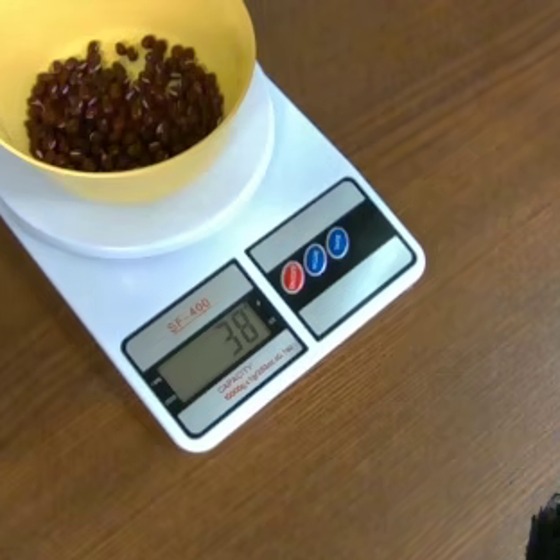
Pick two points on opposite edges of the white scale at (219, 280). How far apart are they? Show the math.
Actual size ≈ 15.0 cm
Opposite edges: (73, 308), (305, 121)
Size in the image = √((305 - 73)² + (308 - 121)²) = 298 px
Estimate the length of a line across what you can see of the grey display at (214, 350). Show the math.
Actual size ≈ 5.0 cm
Opposite edges: (170, 384), (258, 318)
Size in the image = √((258 - 170)² + (384 - 318)²) = 110 px
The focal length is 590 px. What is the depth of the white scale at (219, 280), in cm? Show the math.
Distance = focal length × actual size / size in the image = 590 × 15.0 / 298 = 29.7 cm
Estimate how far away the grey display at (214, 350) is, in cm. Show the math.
Distance = focal length × actual size / size in the image = 590 × 5.0 / 110 = 26.8 cm
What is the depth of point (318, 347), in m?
0.275
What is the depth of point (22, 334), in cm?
28.6
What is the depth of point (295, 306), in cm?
27.8
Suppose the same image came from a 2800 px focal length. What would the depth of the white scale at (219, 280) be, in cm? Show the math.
Distance = focal length × actual size / size in the image = 2800 × 15.0 / 298 = 140.9 cm
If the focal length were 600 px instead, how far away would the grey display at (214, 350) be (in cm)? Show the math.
Distance = focal length × actual size / size in the image = 600 × 5.0 / 110 = 27.3 cm
